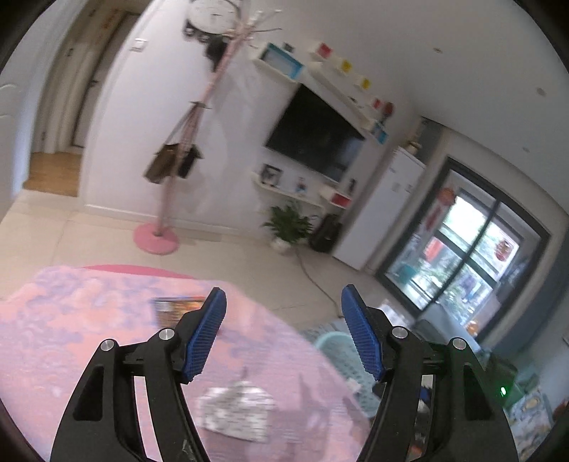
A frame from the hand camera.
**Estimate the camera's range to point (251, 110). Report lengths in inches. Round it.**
56

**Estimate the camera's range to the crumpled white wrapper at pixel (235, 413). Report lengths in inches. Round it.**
7

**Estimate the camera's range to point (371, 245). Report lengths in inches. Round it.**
103

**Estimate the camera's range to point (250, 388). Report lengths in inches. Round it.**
9

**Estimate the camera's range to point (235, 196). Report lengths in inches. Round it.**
72

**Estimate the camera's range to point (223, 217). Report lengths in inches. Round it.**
74

